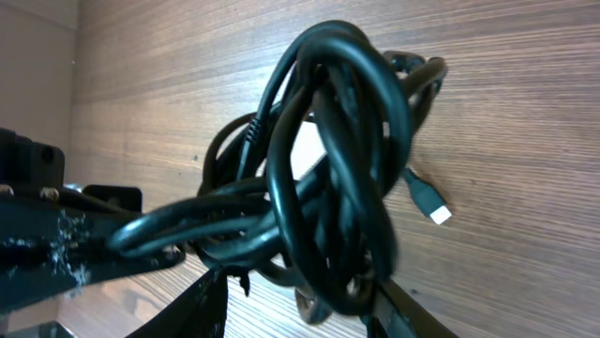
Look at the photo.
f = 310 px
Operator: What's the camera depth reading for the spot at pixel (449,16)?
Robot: roughly 10.2 in
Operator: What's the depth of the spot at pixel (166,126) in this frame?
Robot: roughly 19.0 in
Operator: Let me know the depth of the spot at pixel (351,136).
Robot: roughly 2.8 in
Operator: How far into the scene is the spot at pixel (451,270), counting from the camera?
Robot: roughly 9.9 in
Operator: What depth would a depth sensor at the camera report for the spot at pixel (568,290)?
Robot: roughly 8.3 in
